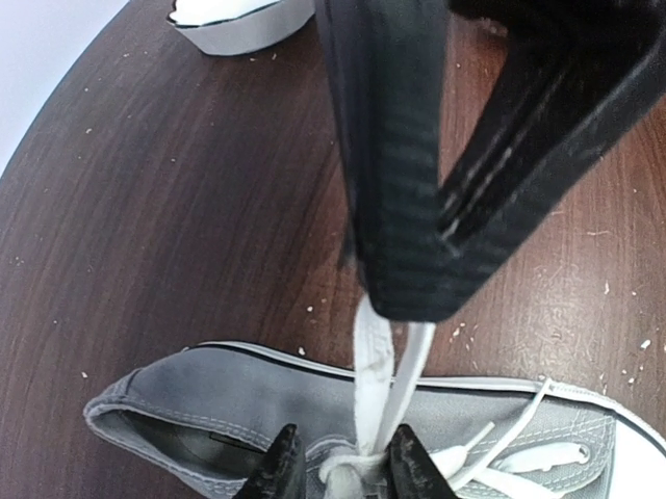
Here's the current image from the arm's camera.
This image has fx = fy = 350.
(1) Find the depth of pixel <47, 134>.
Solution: 27.8 centimeters
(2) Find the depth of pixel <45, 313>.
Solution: 20.0 centimeters
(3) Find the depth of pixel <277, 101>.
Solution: 22.7 centimeters
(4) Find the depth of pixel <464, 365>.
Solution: 15.5 centimeters
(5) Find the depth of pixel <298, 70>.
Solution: 23.6 centimeters
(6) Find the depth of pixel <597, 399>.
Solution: 11.2 centimeters
